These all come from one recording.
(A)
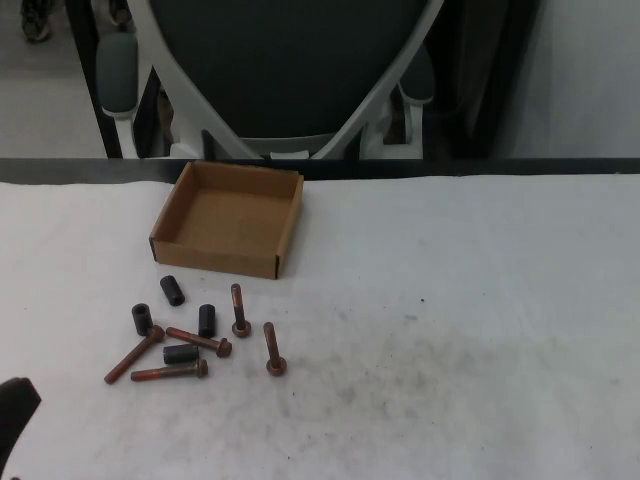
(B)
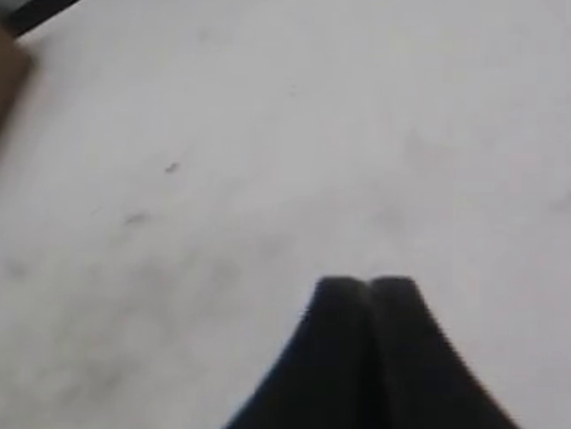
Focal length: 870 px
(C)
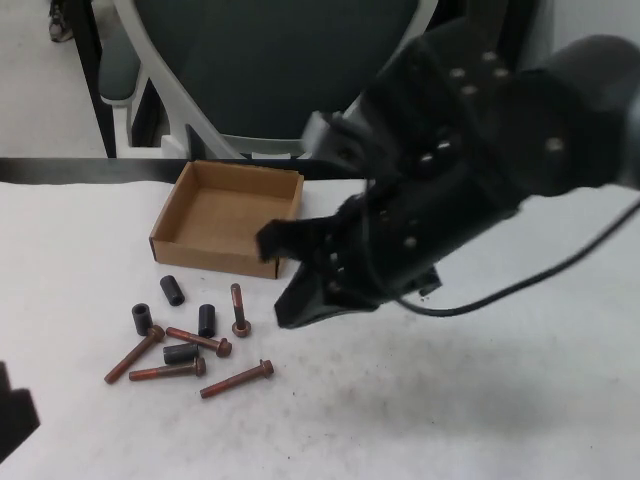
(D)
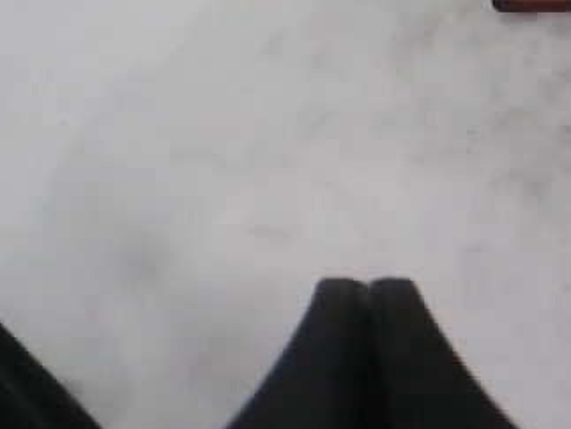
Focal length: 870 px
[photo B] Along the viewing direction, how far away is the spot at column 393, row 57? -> About 14.0 inches.
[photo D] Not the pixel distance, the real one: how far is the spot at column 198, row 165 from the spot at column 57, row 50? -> It comes to 4.4 inches.
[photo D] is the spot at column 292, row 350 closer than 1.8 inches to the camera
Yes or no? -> No
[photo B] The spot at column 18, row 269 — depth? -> Around 16.4 inches.
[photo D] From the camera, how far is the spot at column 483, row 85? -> That's 11.1 inches.
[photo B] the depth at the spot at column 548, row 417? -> 9.2 inches, roughly.
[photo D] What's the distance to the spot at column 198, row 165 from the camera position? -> It's 14.7 inches away.
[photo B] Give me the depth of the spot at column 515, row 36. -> 12.7 inches, roughly.
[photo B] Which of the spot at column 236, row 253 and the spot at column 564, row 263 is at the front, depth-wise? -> Closer: the spot at column 564, row 263
